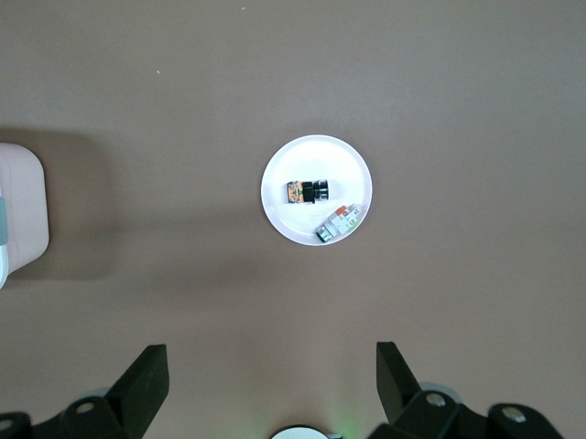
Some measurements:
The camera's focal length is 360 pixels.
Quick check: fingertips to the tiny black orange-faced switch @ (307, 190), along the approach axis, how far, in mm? 427 millimeters
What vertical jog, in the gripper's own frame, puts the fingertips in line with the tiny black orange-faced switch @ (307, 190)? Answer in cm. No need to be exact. up 6 centimeters
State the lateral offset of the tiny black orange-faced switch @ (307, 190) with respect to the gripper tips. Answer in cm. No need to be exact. right 3 centimeters
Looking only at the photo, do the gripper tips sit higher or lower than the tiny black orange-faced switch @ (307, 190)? lower
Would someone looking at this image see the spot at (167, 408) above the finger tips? no
